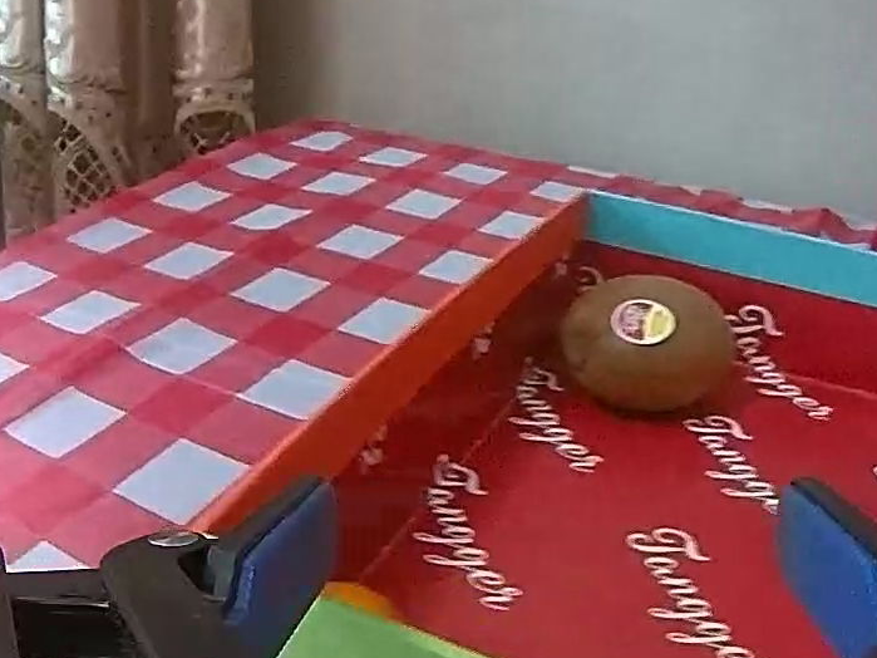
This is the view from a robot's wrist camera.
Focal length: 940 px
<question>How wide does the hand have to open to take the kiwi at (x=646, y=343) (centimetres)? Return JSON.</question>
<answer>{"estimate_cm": 6.0}</answer>
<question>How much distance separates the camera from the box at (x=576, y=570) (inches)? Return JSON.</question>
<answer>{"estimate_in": 10.0}</answer>
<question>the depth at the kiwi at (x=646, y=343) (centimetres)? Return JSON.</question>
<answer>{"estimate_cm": 31.0}</answer>
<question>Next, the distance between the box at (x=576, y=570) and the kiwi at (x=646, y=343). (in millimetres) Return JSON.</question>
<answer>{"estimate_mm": 86}</answer>
